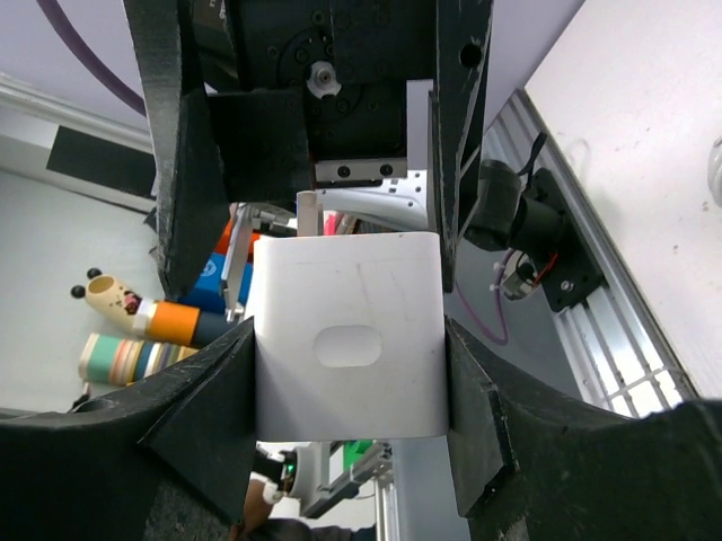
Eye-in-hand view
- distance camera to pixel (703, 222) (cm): 37.3
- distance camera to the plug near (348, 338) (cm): 11.9
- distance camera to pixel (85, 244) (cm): 272.2
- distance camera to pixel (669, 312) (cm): 38.0
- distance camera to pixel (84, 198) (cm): 285.8
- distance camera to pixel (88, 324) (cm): 251.3
